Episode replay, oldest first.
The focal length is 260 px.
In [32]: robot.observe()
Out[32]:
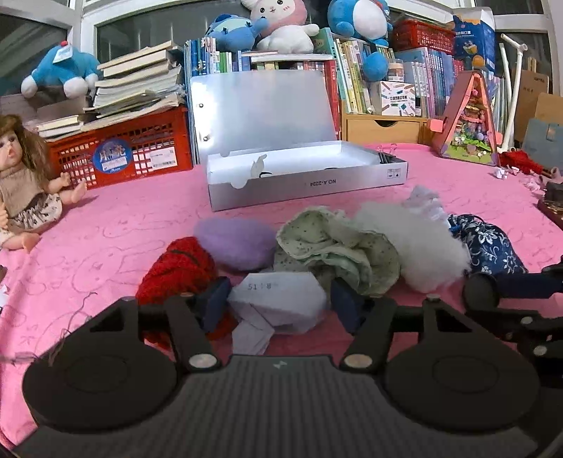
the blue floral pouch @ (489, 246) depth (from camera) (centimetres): 16.8
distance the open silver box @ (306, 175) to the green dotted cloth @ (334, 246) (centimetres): 19.4
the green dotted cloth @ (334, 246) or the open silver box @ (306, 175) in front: green dotted cloth
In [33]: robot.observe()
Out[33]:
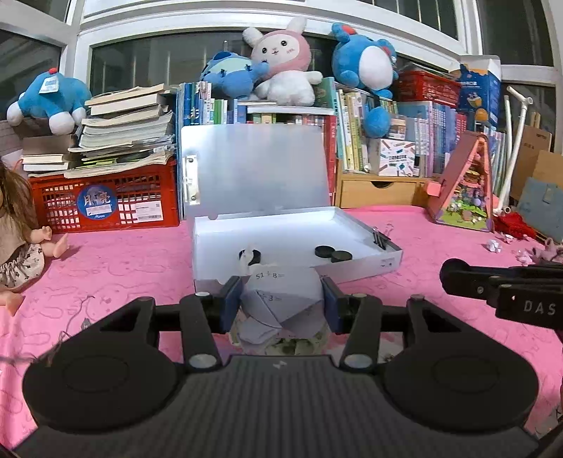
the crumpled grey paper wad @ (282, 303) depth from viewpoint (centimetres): 13.0
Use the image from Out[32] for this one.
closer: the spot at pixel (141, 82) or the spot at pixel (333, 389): spot at pixel (333, 389)
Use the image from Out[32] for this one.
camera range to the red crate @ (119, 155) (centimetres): 50.5
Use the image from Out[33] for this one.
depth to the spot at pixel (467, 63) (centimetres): 67.8
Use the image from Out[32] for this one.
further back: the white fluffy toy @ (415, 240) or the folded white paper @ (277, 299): white fluffy toy
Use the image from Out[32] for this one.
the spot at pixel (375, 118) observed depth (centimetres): 62.2
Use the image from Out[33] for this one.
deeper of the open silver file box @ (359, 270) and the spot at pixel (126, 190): spot at pixel (126, 190)
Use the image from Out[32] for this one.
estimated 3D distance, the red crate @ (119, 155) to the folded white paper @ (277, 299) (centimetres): 55.7
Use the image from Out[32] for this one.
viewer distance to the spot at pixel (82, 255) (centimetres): 23.7
